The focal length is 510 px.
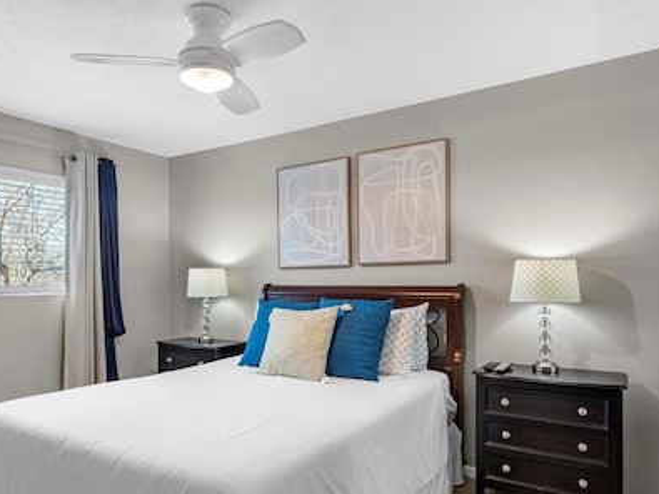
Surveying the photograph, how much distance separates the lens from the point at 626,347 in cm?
299

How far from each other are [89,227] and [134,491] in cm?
297

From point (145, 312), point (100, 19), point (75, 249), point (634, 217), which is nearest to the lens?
point (100, 19)

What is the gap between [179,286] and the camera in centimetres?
493

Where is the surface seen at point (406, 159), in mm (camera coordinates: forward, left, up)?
(3718, -522, 603)

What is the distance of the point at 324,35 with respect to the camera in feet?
8.86

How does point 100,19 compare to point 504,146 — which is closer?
point 100,19

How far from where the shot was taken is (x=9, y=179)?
12.1ft

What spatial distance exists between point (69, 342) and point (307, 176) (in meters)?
2.31

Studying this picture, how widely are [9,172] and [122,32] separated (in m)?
1.82

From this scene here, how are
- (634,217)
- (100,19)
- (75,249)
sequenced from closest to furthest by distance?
(100,19), (634,217), (75,249)

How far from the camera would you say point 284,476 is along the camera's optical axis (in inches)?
62.2

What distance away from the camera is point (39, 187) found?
3.89m

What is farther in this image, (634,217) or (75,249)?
(75,249)

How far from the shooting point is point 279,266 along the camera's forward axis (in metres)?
4.30

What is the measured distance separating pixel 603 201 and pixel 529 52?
0.93m

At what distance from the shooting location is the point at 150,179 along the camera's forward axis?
484 cm

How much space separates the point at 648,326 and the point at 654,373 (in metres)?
0.25

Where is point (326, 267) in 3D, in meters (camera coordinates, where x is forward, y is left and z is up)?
(4.05, 0.04, -0.17)

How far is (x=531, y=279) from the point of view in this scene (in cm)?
288

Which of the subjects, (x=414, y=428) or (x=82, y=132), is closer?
(x=414, y=428)

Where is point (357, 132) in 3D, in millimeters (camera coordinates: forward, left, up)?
(3960, -196, 847)

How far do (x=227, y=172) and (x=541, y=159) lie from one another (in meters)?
2.58
